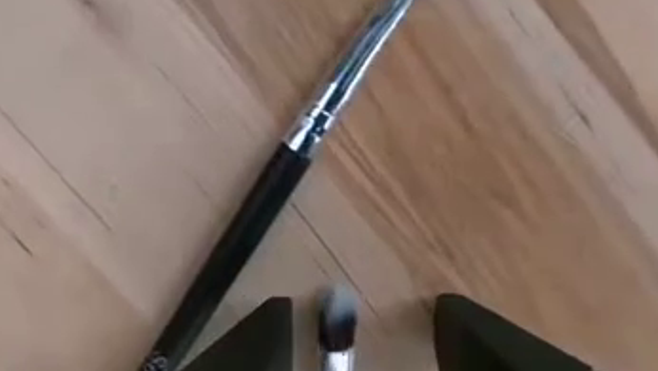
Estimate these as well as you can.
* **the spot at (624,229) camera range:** 10.5 centimetres
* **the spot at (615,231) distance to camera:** 10.5 centimetres
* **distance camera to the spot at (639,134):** 10.2 centimetres
